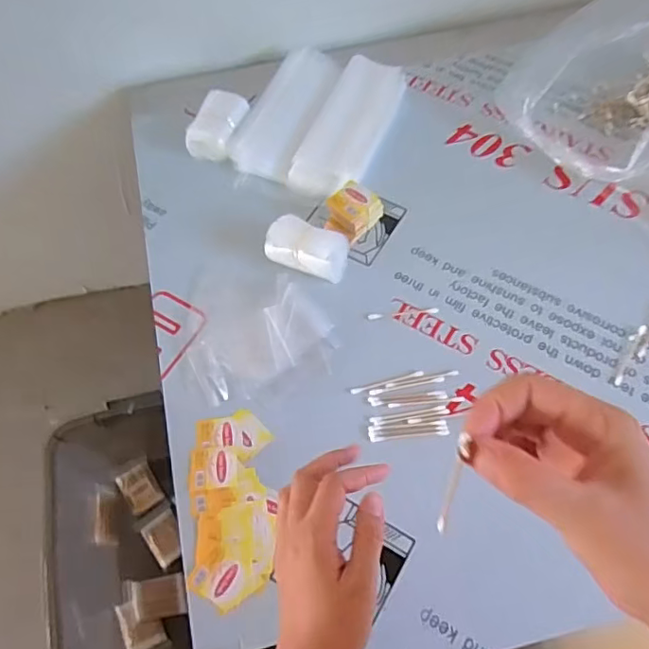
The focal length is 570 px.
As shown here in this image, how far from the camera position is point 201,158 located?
2.203 feet

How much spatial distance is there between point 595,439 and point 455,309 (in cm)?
33.2

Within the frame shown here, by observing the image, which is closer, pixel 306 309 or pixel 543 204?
pixel 306 309

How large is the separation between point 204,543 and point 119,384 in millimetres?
634

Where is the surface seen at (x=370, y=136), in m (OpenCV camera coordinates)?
(0.055, -0.224, 0.675)

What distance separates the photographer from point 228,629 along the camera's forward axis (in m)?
0.469

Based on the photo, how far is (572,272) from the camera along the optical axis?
60.1 cm

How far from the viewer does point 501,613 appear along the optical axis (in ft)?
1.522

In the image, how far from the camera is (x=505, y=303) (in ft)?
1.923

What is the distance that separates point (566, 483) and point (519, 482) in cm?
1.9

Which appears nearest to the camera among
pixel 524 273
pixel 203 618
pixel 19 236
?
pixel 203 618

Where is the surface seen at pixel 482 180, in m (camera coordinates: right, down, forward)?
(0.185, -0.169, 0.662)

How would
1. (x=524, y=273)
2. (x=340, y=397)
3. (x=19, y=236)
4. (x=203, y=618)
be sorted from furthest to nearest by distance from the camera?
(x=19, y=236), (x=524, y=273), (x=340, y=397), (x=203, y=618)

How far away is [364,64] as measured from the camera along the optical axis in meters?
0.714

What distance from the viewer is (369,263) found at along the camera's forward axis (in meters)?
0.613

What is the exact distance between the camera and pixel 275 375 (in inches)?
21.60

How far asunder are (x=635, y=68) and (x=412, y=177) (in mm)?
312

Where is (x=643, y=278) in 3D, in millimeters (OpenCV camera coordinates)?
(336, -48, 594)

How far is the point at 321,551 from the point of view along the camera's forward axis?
0.363 m

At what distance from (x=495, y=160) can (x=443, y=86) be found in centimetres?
13.2

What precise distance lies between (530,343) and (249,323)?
0.283 metres

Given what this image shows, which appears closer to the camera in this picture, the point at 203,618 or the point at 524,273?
the point at 203,618
